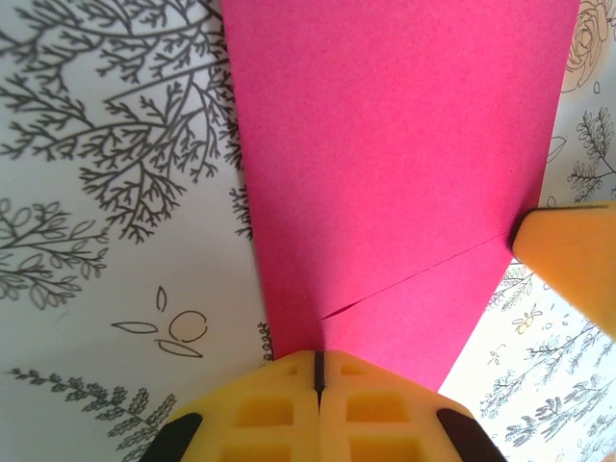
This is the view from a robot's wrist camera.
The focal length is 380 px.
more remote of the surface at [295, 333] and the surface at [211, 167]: The surface at [295, 333]
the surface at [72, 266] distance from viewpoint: 60 mm
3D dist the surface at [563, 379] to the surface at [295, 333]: 169 mm
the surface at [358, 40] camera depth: 70 mm
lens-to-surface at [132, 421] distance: 75 mm
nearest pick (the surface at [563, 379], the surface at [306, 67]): The surface at [306, 67]
